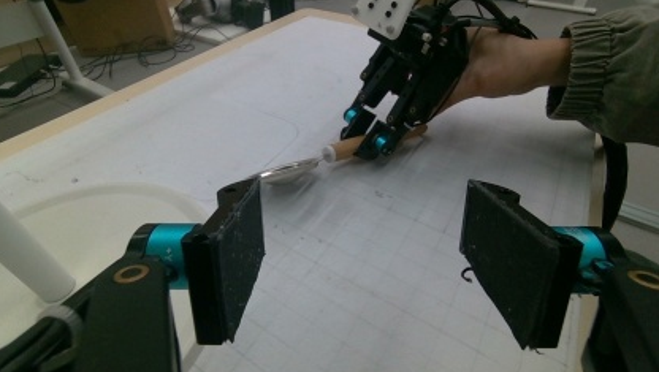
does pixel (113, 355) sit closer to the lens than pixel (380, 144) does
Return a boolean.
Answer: true
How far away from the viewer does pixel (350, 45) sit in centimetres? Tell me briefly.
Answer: 56.4 cm.
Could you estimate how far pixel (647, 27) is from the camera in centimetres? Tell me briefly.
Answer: The depth is 28.4 cm.
